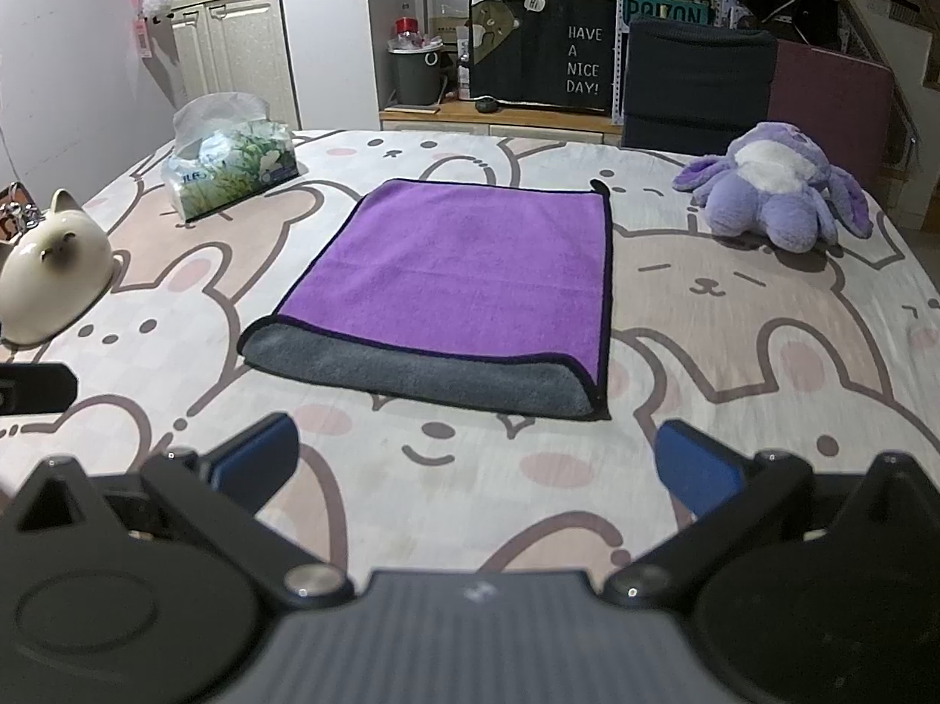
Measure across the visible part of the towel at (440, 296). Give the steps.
Real size ≈ 30.8 cm
Endpoints: (286, 293), (612, 301)
Size in pixels = sqrt((612 - 286)^2 + (301 - 293)^2) = 326 px
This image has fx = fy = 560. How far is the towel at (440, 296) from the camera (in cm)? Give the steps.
Distance from the camera = focal length * real size / size in pixels = 560 * 30.8 / 326 = 52.9 cm
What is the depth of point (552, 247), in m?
0.564
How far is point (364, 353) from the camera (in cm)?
43.5
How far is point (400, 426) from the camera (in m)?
0.394
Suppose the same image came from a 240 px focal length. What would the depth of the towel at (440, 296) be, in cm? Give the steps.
Distance from the camera = focal length * real size / size in pixels = 240 * 30.8 / 326 = 22.7 cm
